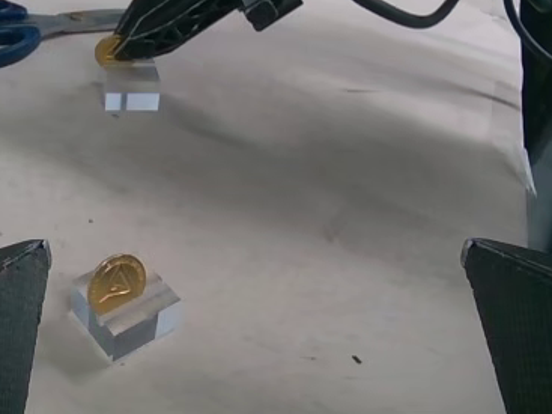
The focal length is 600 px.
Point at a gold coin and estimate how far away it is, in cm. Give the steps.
Position in the image: (118, 283)
Endpoints: (87, 295), (143, 267)
Span in the image = sqrt((143 - 87)^2 + (295 - 267)^2) = 63 px
Physical span ≈ 2.2 cm
Depth = focal length * physical span / span in the image = 600 * 2.2 / 63 = 21.0 cm
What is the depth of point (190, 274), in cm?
24.9
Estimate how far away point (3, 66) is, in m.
0.34
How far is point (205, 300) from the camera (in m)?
0.24
